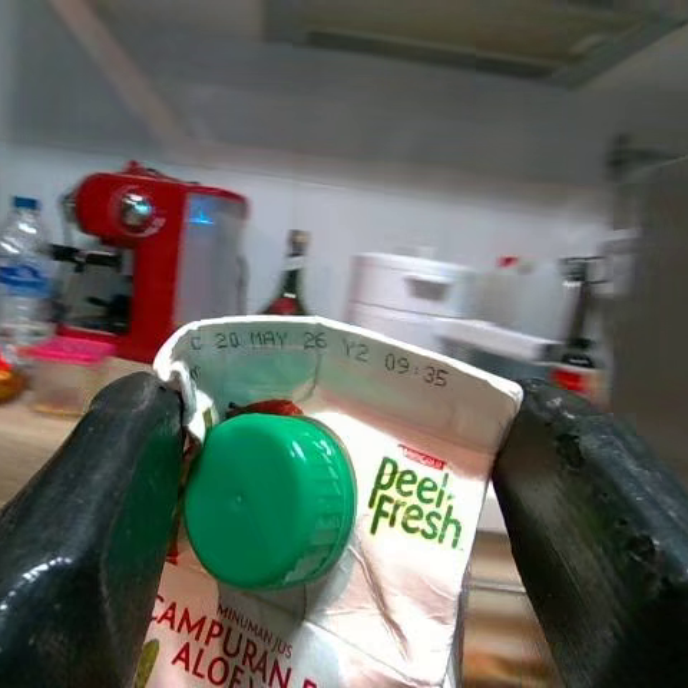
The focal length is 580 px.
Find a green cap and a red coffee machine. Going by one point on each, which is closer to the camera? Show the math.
Green cap: at (271, 488), depth ≈ 8.4 cm
Red coffee machine: at (159, 268), depth ≈ 85.4 cm
Depths: 8.4 < 85.4
Closer to the camera: green cap
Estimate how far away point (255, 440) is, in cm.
8.6
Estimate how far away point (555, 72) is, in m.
0.996
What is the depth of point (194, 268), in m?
0.858
